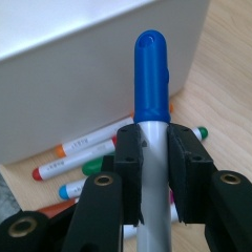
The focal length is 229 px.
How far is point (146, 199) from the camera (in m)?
0.086
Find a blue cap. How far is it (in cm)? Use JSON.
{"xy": [150, 73], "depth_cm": 9.7}
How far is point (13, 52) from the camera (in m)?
0.119
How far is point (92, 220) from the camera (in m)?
0.053
